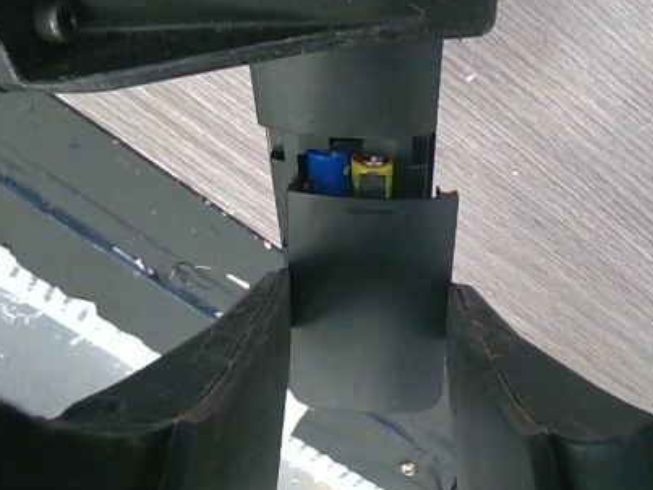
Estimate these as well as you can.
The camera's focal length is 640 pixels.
* **measured depth of the surface at [182, 137]:** 0.306 m
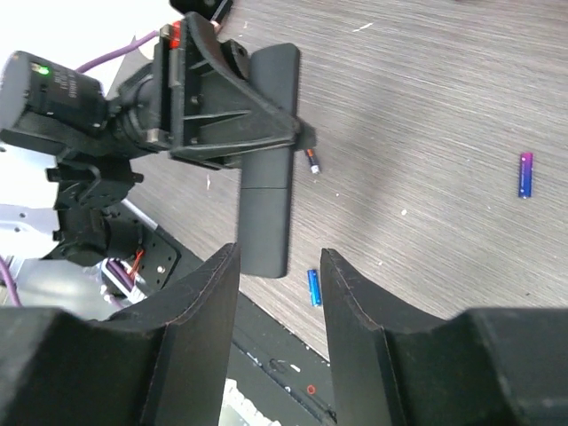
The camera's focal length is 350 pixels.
* **measured depth of the surface at [351, 14]:** 0.443 m
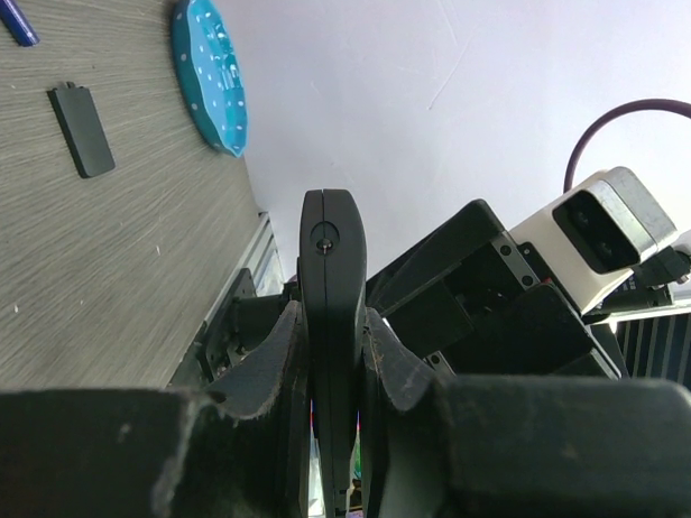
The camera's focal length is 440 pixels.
* **measured depth of the surface at [65, 101]:** 0.274 m
